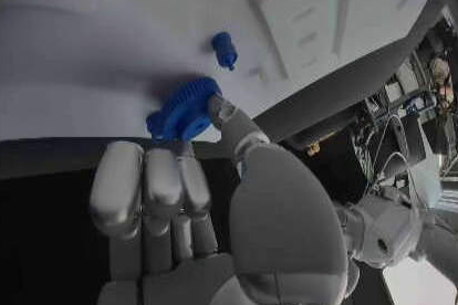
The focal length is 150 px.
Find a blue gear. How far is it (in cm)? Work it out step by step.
Pixel: (184, 115)
Edges: (151, 139), (219, 88)
Span in the image = sqrt((219 - 151)**2 + (139 - 88)**2) = 85 px
Real span ~ 7.5 cm
Distance = focal length * real span / span in the image = 150 * 7.5 / 85 = 13.2 cm
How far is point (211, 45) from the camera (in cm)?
8.8
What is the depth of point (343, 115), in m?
0.93
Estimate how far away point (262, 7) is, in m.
0.06
